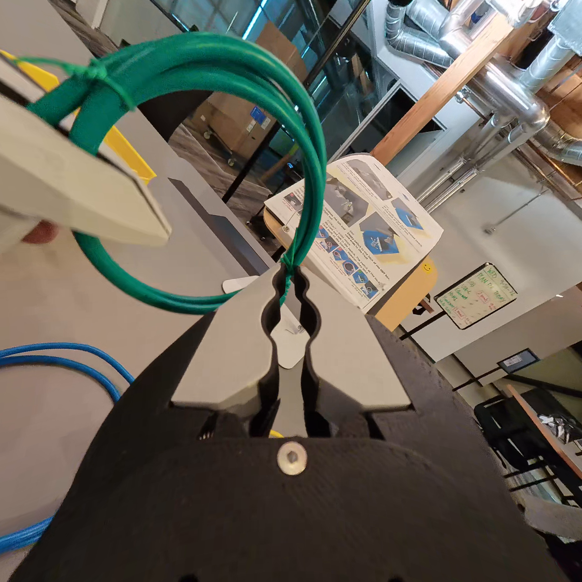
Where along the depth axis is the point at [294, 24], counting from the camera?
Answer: 4732 millimeters, roughly.
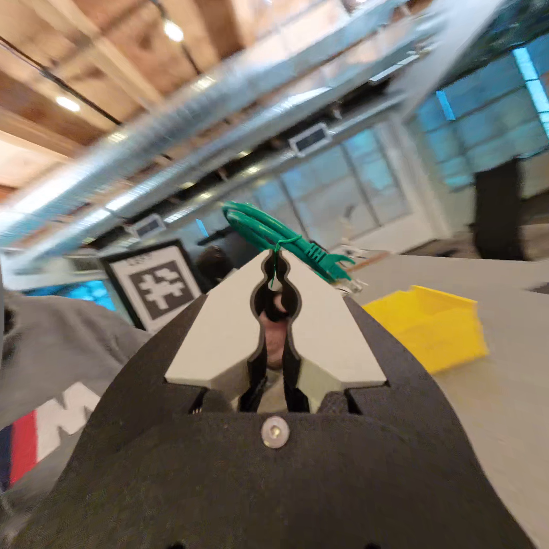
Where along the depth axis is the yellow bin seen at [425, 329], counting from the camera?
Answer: 411 millimeters, roughly.
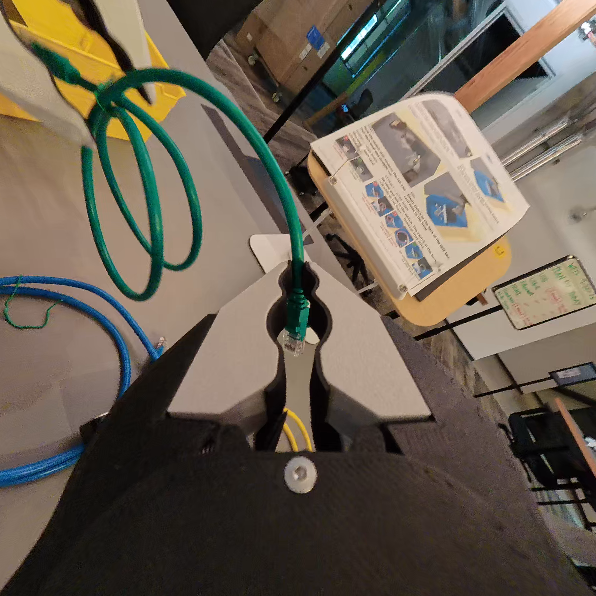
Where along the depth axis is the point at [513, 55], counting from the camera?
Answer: 1921 millimeters, roughly.
